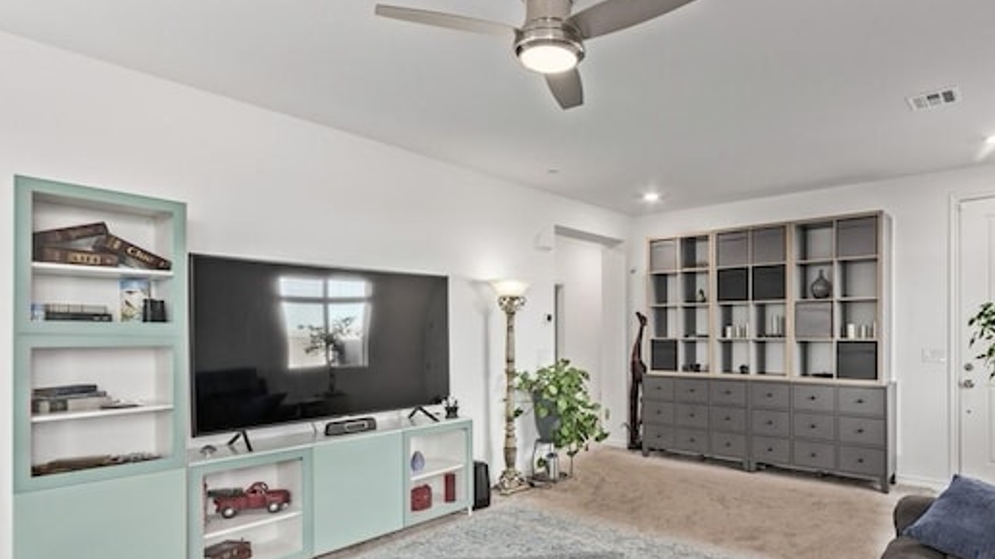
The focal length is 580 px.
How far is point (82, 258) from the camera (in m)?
2.523
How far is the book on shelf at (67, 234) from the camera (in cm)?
254.1
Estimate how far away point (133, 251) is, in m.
2.685
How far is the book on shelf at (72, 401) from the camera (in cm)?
253.1
